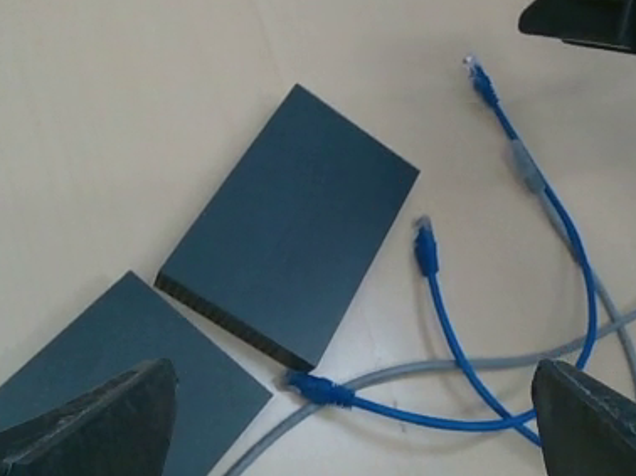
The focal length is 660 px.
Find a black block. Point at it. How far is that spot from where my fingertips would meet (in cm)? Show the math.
Where the fingertips would meet: pixel (354, 372), depth ~ 14.9 cm
Black block: pixel (271, 261), depth ~ 37.1 cm
Ahead = object depth - fingertip depth = 37.1 - 14.9 = 22.2 cm
Right of the fingertips ~ -5.5 cm
Down from the fingertips ~ -3.8 cm
Total distance = sqrt(ahead**2 + right**2 + down**2) = sqrt(22.2**2 + (-5.5)**2 + (-3.8)**2) = 23.2 cm
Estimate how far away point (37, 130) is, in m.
0.364
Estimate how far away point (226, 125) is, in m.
0.414
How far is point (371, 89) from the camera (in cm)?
47.3
